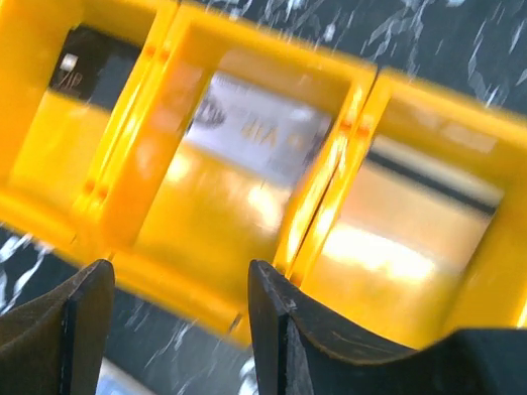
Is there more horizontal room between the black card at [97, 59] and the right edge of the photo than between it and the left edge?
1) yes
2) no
1) yes
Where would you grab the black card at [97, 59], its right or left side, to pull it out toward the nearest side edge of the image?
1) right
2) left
2) left
